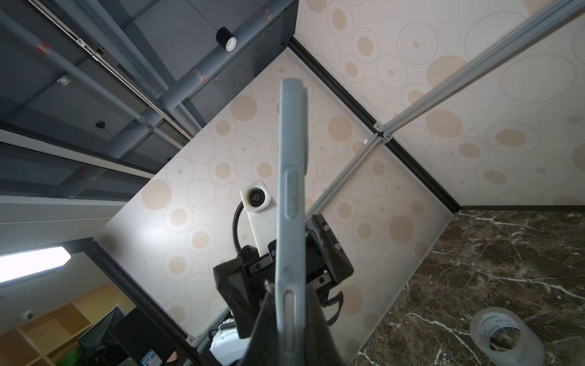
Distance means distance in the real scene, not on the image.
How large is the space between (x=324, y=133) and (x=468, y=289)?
0.645m

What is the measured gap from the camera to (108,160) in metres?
1.999

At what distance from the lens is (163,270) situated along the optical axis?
717mm

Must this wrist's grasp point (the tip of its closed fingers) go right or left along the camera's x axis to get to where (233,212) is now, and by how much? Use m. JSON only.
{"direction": "left", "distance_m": 0.217}

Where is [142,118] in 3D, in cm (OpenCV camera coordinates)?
(-157.2, -62.2, 215.8)

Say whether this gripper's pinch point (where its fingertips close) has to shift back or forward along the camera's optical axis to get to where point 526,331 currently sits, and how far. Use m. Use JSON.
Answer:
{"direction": "forward", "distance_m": 0.291}

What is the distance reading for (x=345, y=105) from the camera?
2.835 feet

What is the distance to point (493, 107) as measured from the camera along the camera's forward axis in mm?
510

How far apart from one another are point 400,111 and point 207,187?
0.743m

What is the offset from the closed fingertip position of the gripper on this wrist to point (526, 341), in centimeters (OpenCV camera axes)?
(43.3, 22.3, 28.2)

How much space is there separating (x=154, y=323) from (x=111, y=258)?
25.2 cm

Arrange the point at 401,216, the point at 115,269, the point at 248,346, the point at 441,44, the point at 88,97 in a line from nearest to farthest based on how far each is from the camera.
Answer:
the point at 248,346, the point at 441,44, the point at 115,269, the point at 401,216, the point at 88,97

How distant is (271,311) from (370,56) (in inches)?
29.91

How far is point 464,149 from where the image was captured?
64.7 centimetres

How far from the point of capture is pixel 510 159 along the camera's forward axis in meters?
0.569

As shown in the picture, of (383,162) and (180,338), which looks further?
(383,162)

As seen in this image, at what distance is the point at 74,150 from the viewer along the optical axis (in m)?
1.657

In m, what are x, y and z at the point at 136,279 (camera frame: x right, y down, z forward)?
(-0.532, 0.312, 0.703)

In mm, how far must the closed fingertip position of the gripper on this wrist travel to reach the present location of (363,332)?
874

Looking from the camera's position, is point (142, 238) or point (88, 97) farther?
point (88, 97)

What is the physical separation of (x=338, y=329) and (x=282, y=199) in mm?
871

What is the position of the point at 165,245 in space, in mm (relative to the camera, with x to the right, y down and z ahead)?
(-448, 212, 728)

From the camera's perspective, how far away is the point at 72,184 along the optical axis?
6.767 feet

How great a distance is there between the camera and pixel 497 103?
499 millimetres

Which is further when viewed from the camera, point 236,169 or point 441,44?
point 236,169

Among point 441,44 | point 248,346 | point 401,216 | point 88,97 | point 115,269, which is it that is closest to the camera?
point 248,346

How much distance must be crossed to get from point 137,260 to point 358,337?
0.840 m
